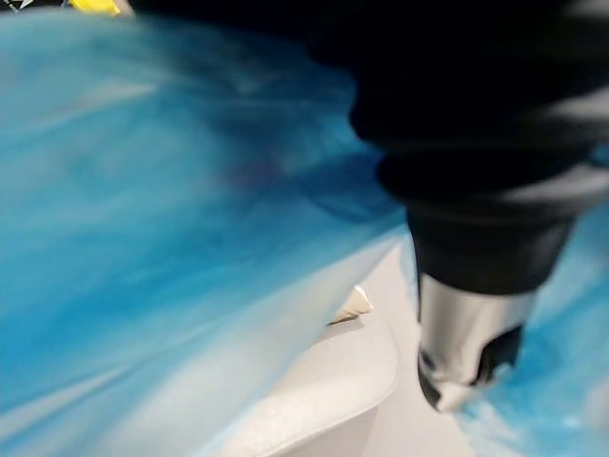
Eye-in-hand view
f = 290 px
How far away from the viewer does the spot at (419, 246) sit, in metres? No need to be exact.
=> 0.09 metres, roughly.
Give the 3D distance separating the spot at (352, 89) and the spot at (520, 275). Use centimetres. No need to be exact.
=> roughly 7 centimetres
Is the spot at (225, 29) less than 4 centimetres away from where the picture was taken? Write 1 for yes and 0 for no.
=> 0
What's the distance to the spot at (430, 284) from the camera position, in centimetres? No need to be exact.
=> Close to 9 centimetres.
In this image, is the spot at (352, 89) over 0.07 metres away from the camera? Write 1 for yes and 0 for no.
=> 1
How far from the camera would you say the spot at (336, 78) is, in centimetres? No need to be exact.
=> 10 centimetres.
